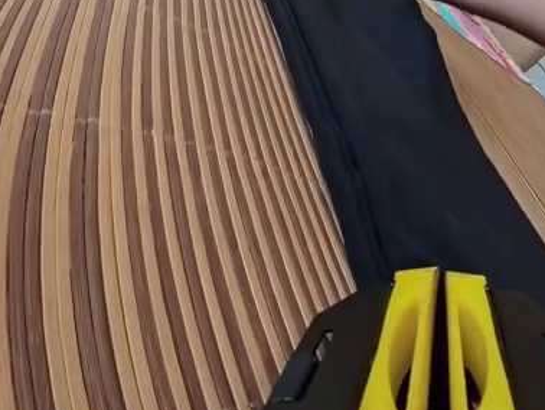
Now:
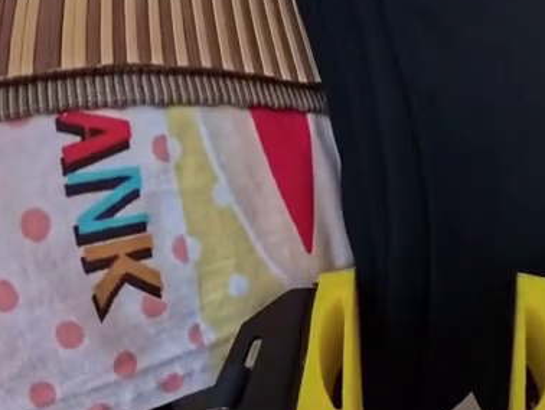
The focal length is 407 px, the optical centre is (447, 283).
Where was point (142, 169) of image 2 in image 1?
out of view
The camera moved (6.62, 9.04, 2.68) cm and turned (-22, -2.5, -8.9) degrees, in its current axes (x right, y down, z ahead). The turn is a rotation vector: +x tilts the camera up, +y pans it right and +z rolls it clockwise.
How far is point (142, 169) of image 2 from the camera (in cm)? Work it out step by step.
Same point in image 1: out of view, so can't triangulate
Depth ≈ 11.2 cm
